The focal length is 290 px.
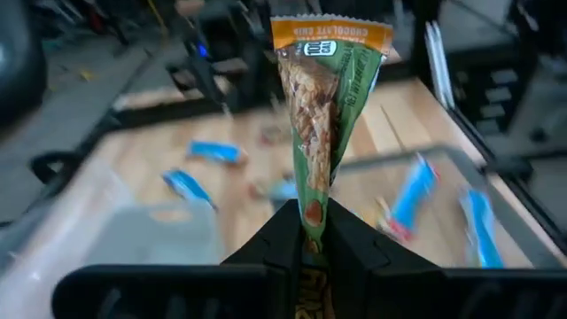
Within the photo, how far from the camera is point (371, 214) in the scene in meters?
0.376

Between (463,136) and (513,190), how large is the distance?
0.377ft

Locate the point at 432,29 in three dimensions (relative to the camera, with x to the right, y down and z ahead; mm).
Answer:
(265, -240, 513)

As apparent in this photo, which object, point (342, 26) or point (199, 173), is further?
point (199, 173)

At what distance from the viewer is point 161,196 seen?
47.9 cm

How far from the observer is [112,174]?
0.551 m

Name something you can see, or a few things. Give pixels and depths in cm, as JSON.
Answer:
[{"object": "tan-brown granola bar", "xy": [327, 105], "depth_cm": 8.4}]

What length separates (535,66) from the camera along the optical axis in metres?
0.565

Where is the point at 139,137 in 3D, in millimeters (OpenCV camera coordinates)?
(-324, -55, 632)

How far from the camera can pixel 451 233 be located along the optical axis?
1.101ft

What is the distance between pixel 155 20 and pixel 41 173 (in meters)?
4.561

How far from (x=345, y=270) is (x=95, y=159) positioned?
67.2cm

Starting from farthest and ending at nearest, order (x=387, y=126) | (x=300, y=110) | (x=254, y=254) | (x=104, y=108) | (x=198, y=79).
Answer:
(x=104, y=108), (x=387, y=126), (x=198, y=79), (x=300, y=110), (x=254, y=254)

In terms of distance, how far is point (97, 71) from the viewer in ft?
11.445

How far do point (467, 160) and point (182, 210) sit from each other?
0.396 metres

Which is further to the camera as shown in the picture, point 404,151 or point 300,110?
point 404,151

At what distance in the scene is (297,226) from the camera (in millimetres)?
81

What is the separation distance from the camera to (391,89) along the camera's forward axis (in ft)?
1.902
